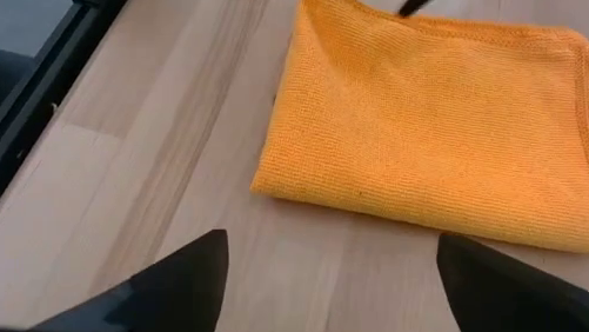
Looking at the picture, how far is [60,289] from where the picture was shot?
7.80 inches

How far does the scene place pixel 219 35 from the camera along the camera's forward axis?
0.264 meters

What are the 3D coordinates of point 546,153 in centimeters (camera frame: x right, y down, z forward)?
(14.5, -0.7, 21.6)

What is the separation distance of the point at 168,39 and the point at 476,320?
24.9 cm

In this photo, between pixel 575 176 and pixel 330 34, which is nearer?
pixel 575 176

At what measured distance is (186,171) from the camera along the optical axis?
22.5 centimetres

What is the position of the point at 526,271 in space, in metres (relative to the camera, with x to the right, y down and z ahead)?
(0.050, 0.023, 0.079)

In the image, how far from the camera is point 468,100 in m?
0.243

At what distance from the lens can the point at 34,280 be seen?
20.0 cm

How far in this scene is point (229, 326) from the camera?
191 mm

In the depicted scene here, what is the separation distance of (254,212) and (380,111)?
0.098 metres

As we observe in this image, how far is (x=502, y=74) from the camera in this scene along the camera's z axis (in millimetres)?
251

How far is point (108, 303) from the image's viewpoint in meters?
0.064

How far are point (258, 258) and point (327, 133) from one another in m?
0.079

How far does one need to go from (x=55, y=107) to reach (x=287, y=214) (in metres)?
0.159

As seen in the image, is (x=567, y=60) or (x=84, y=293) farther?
(x=567, y=60)

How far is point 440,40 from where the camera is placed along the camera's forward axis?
0.257 meters

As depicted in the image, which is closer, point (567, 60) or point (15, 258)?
point (15, 258)

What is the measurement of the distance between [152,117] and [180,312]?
188 mm

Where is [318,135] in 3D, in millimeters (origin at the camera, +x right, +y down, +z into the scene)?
(13, -17, 216)

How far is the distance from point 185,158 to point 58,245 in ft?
0.269
